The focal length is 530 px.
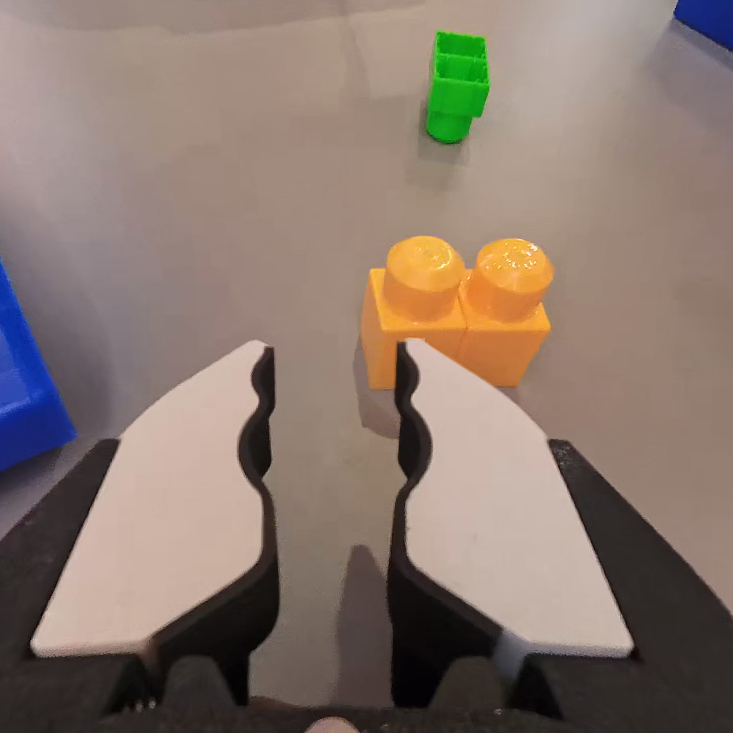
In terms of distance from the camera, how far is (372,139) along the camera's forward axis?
1.083 ft

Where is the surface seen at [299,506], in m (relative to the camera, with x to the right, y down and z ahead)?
(-0.024, 0.050, 0.183)

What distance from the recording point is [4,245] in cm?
24.4

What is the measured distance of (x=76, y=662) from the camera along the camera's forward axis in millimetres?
57

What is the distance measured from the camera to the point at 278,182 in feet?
0.967

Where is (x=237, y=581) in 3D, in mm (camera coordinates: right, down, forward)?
(-17, 28, 67)

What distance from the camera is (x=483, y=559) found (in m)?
0.072

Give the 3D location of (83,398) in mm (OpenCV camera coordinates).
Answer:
(-110, 13, 200)

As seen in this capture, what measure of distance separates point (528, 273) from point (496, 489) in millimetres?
117

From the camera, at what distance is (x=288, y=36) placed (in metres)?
0.404

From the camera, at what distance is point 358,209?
0.289 meters

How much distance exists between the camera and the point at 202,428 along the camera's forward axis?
3.70 inches

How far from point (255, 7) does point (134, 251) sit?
292 mm

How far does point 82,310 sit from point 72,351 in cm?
2.3

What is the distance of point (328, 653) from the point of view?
6.16 inches

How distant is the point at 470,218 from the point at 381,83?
15.0 centimetres
